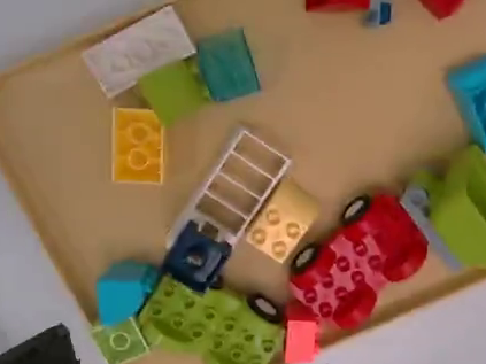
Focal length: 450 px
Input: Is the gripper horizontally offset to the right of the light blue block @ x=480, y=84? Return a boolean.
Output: False
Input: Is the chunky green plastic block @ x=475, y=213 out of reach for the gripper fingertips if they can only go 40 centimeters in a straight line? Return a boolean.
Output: False
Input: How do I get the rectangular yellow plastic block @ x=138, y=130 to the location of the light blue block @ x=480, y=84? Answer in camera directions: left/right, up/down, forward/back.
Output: Right: 22.7 centimeters, up: 3.3 centimeters, forward: 1.1 centimeters
